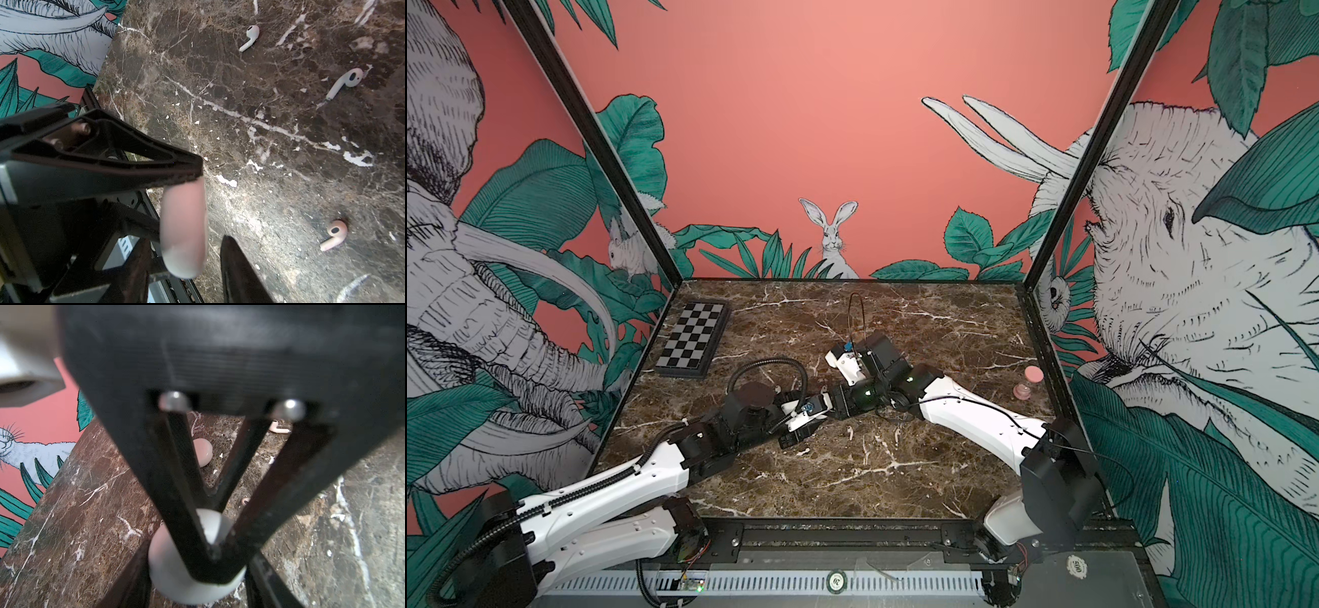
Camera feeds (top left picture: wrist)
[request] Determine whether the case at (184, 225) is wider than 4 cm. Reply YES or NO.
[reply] NO
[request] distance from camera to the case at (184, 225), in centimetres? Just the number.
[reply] 8.3
